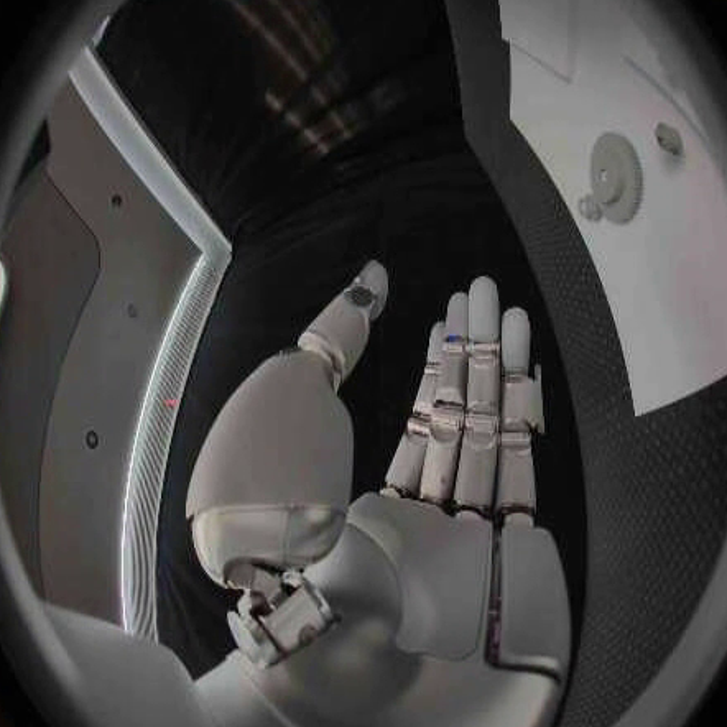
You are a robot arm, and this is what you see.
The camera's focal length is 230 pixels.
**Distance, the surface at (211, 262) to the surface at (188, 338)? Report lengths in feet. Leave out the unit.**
1.7

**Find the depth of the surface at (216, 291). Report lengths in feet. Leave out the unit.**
4.9

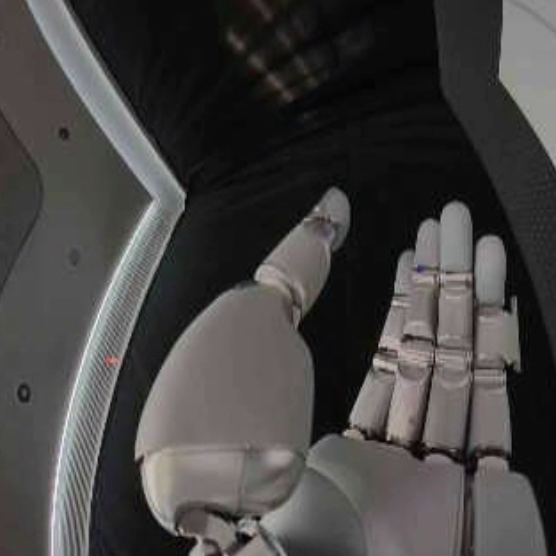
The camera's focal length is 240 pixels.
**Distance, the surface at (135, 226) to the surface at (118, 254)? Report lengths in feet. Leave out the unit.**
0.7

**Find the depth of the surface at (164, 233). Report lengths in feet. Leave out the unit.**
5.6

